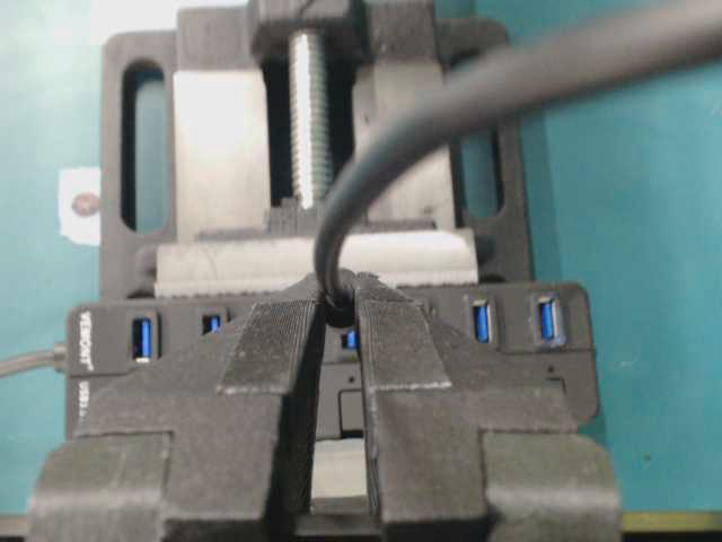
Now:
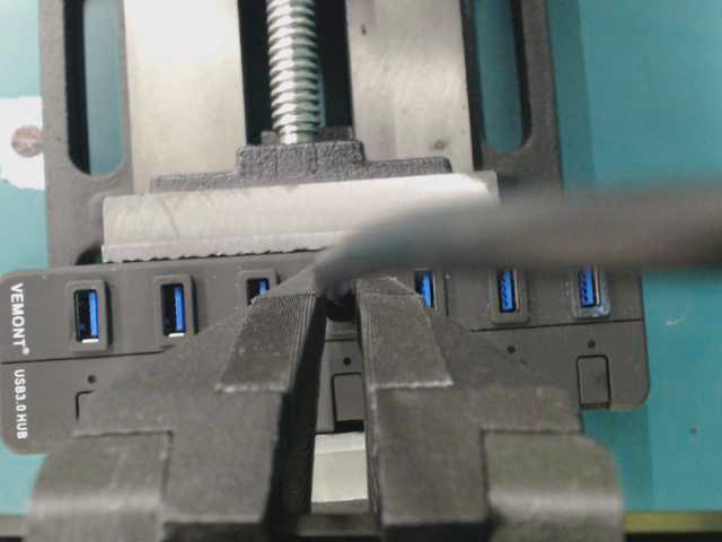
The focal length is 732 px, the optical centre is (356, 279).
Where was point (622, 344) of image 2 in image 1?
[575, 370]
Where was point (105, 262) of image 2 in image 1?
[157, 297]
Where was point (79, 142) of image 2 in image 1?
[128, 207]
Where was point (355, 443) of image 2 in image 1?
[357, 448]
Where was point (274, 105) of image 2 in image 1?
[294, 177]
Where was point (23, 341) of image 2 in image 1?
[88, 359]
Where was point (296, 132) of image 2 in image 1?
[312, 198]
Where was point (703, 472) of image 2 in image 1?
[657, 495]
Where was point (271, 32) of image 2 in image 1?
[292, 119]
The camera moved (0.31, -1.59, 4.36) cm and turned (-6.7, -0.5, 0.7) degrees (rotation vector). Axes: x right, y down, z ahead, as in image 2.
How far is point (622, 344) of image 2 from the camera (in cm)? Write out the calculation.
Same point in image 1: (575, 370)
Lens distortion: small
Without the rotation = (575, 370) rotated by (6.7, 0.5, -0.7) degrees = (581, 281)
Parallax in y = 281 - 344 = -63 px
Pixels from centre = 281 - 279 = 2 px
Depth = (focal length × move down - pixels from centre × move ahead) / parallax = (732 × (-1.59) - 2 × 4.36) / (-63) = (-1163.88 - 8.72) / (-63) = -1172.6 / (-63) = 18.6 cm
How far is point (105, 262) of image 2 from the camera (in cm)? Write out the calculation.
Same point in image 1: (157, 297)
Lens distortion: small
Without the rotation = (157, 297) rotated by (6.7, 0.5, -0.7) degrees = (163, 214)
Parallax in x = 163 - 105 = 58 px
Pixels from centre = 163 - 356 = -193 px
Depth = (focal length × move right - pixels from centre × move ahead) / parallax = (732 × 0.31 - (-193) × 4.36) / 58 = (226.92 - (-841.48)) / 58 = 1068.4 / 58 = 18.4 cm
